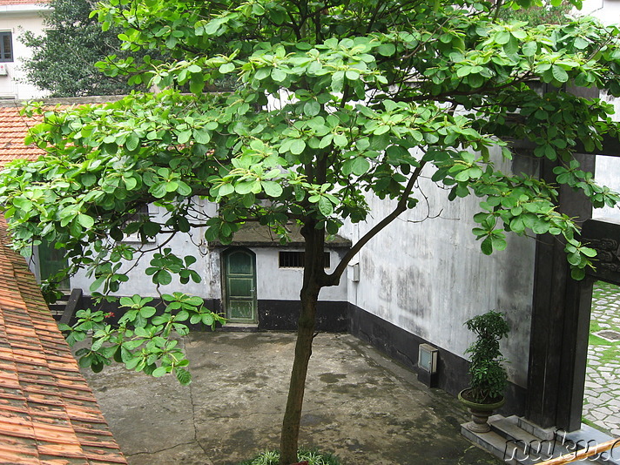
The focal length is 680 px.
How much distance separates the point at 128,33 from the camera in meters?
7.91

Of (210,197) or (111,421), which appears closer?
(210,197)

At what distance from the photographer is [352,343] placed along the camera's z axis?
50.1 feet

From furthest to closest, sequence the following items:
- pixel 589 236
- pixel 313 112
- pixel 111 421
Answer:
1. pixel 111 421
2. pixel 589 236
3. pixel 313 112

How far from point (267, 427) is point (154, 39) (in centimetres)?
653

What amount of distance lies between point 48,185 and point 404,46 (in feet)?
12.8

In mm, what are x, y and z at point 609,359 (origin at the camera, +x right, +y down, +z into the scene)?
(5813, 2462, 13149)

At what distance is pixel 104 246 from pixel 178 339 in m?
8.65

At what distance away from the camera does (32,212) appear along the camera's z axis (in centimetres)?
655

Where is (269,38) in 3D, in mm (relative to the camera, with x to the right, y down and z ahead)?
(-465, -2226, 7791)

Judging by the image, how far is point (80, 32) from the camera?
21794mm

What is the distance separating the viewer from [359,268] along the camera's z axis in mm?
15254

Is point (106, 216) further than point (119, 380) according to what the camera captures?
No

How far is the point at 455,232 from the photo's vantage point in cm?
1190

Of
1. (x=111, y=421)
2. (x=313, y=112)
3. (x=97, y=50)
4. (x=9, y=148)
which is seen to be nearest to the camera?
(x=313, y=112)

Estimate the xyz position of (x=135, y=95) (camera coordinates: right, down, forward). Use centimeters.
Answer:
(-206, -162, 802)

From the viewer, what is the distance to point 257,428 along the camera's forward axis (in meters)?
11.2

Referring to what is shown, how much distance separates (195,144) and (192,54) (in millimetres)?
1650

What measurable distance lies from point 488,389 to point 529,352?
871 millimetres

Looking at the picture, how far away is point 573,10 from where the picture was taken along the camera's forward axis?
19627 millimetres

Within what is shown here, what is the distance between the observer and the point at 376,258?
14635mm

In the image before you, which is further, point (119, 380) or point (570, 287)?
point (119, 380)

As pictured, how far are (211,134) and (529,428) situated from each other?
6.57 meters
